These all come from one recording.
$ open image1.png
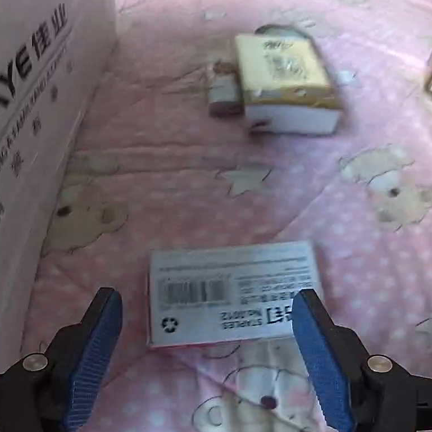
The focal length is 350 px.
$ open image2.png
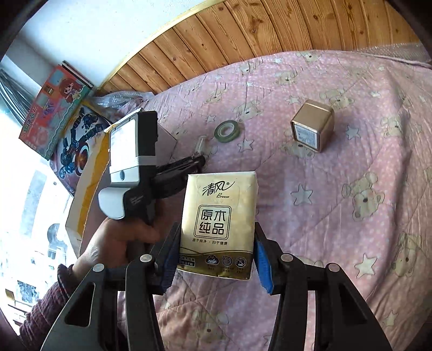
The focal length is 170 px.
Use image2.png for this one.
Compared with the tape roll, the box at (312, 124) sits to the right in the photo.
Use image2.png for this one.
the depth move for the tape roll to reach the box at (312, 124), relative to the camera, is closer
